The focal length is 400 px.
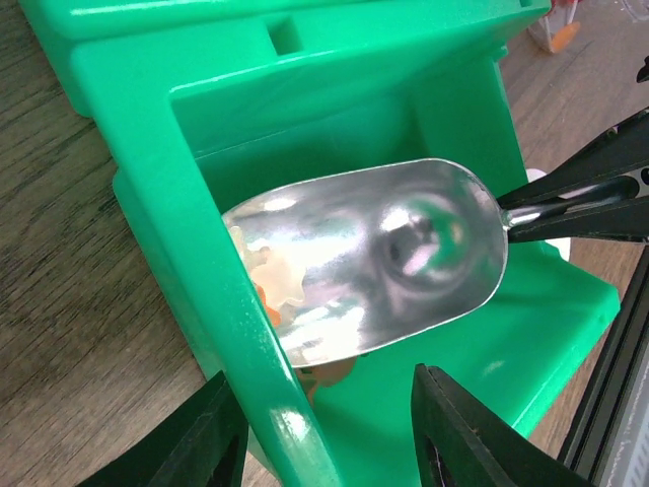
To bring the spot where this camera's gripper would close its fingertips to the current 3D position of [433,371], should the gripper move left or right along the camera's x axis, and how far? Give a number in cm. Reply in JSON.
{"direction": "right", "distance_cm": 2.2}

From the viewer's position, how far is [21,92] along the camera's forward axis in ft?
0.37

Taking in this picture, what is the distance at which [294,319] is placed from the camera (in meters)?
0.12

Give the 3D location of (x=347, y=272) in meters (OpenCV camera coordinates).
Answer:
(0.006, 0.008, 0.133)

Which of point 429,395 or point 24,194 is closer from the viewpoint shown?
point 429,395

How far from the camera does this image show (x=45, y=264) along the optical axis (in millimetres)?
115

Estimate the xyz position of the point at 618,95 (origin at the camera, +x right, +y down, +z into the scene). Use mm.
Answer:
(258, -135, 350)

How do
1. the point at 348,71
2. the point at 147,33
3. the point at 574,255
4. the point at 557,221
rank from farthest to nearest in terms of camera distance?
the point at 574,255, the point at 557,221, the point at 348,71, the point at 147,33

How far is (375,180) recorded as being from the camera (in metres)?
0.14

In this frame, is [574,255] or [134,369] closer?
[134,369]

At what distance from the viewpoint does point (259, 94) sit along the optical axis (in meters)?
0.09

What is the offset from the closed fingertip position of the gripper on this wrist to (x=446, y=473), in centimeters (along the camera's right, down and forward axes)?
(2.2, 0.9, -1.8)

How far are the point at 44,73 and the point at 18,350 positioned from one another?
0.265ft

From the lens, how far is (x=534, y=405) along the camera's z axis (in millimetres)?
115

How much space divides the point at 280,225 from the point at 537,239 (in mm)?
101

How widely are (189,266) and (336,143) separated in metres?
0.12

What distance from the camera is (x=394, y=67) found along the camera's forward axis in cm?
11.9

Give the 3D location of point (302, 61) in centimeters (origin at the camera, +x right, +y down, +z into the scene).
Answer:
(-0.5, -3.6, 7.6)

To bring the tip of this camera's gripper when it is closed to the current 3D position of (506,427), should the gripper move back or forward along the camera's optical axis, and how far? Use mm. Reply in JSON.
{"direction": "back", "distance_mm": 32}

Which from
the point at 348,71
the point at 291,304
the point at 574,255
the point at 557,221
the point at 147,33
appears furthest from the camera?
the point at 574,255

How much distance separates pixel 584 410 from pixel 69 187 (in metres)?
0.35

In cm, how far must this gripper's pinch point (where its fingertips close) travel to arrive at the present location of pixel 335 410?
4.8

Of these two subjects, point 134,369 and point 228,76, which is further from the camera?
point 134,369

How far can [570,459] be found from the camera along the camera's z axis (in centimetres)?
28.3

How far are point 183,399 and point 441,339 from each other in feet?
0.32

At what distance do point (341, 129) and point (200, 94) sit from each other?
113mm

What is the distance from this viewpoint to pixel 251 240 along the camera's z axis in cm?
11.9
